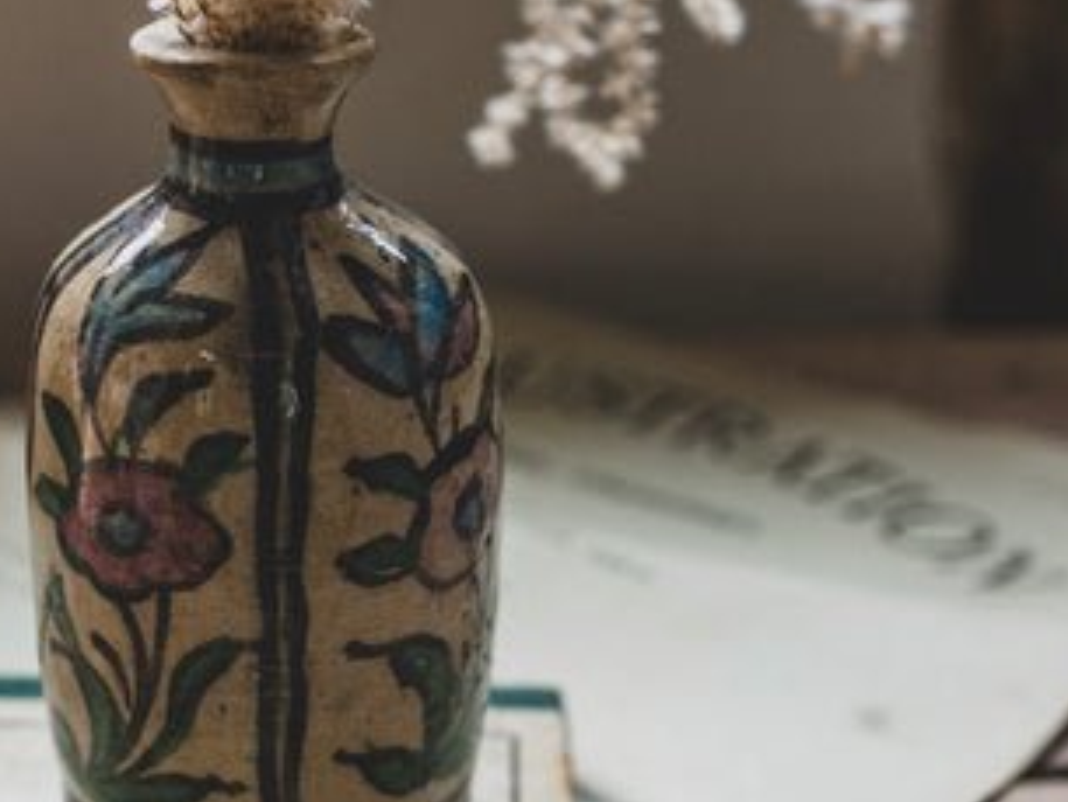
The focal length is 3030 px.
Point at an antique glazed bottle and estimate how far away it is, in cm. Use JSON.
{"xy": [260, 520], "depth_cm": 49.7}
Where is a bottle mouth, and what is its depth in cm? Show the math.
Pixel: (253, 85)
Edges: (134, 57), (348, 89)
Span in the image = sqrt((348 - 134)^2 + (89 - 57)^2) = 216 px
Actual span ≈ 3.5 cm
Depth = focal length * actual span / span in the image = 3030 * 3.5 / 216 = 49.1 cm
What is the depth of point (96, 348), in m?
0.50
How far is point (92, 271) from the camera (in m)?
0.51
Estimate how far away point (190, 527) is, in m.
0.50
